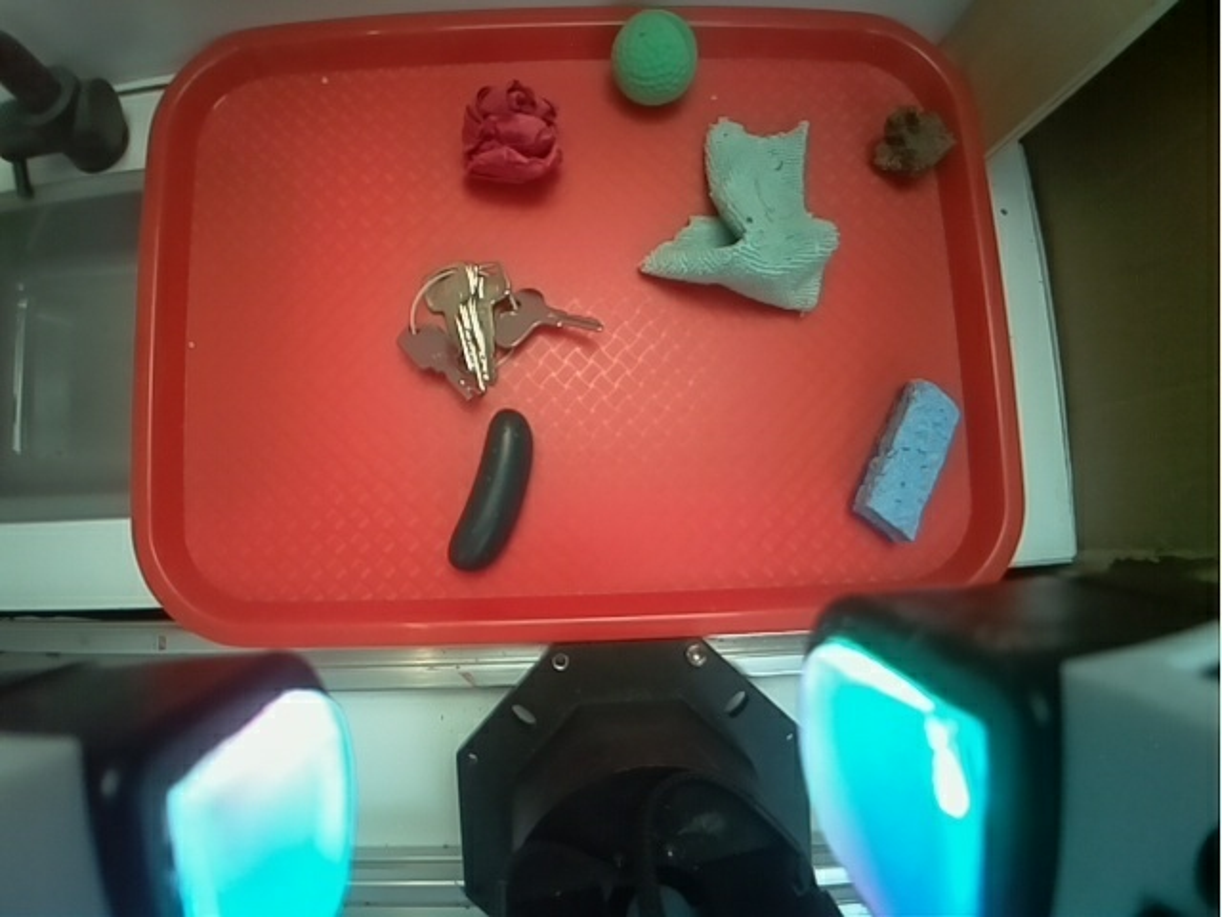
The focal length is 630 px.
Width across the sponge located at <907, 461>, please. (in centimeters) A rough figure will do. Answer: 3 cm
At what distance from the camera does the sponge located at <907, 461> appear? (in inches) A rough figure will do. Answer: 11 in
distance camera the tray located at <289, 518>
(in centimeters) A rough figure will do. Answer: 28 cm
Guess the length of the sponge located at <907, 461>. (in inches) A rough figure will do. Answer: 3 in
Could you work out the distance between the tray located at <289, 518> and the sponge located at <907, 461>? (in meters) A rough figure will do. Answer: 0.28 m
